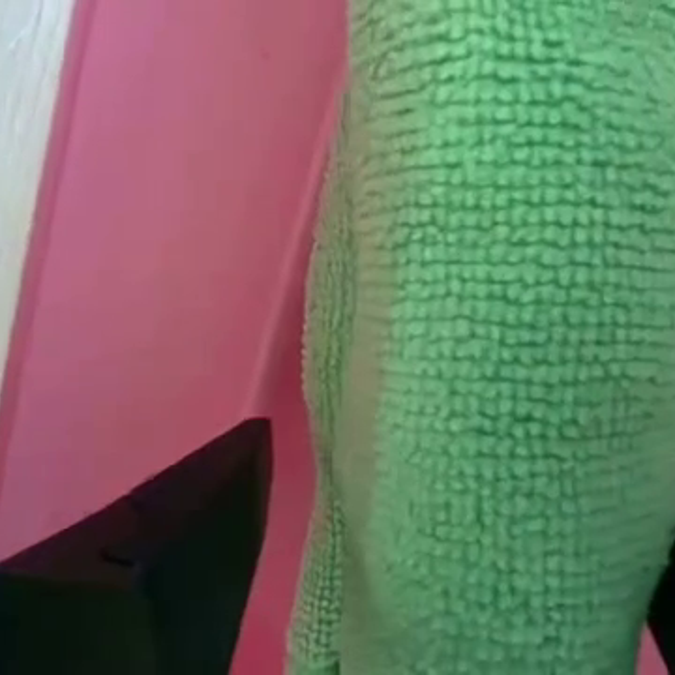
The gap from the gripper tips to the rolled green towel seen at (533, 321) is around 5.3 cm.
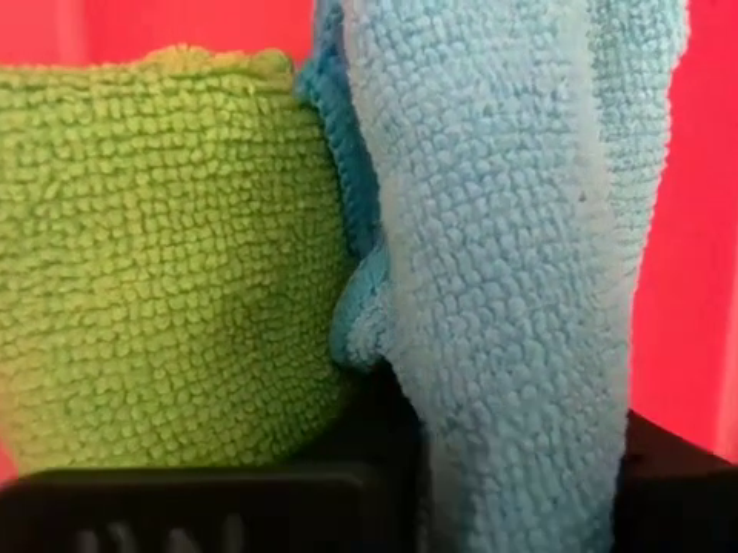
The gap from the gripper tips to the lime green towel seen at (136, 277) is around 6.7 cm.
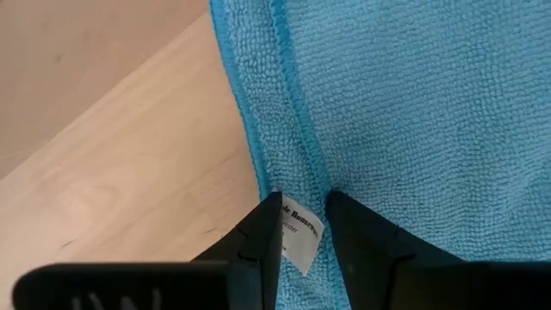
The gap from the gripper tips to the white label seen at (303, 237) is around 1.2 cm.
